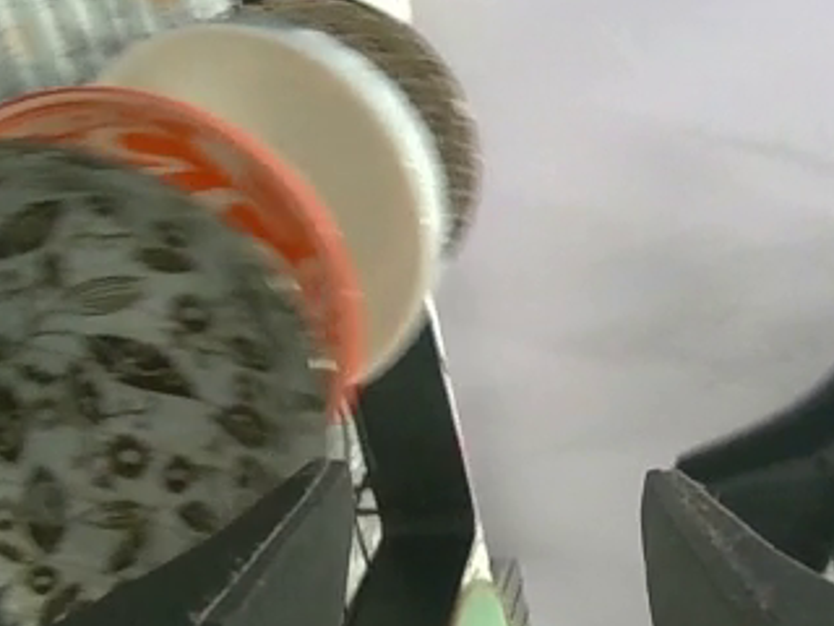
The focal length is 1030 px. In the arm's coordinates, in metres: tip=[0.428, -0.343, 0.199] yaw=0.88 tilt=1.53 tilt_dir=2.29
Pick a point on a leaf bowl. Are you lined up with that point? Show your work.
Leaf bowl: pixel (58, 382)
Spot straight below the gripper: left of the picture
Offset right in the picture ~ 0.045 m
Offset up in the picture ~ 0.057 m
Picture right, in the arm's axes = (cos(yaw), sin(yaw)) = (cos(0.88), sin(0.88)) = (0.637, 0.771)
Picture up, in the arm's axes = (-sin(yaw), cos(yaw)) = (-0.771, 0.637)
Move = offset right * picture right + offset up * picture up = 0.045 * (0.637, 0.771) + 0.057 * (-0.771, 0.637) = (-0.015, 0.071) m
Goal = tip + move = (0.428, -0.343) + (-0.015, 0.071) = (0.413, -0.272) m
Distance to move = sqrt((-0.015)**2 + 0.071**2) = 0.073 m
Lined up (within 0.02 m)? 0.073 >= 0.02, so no
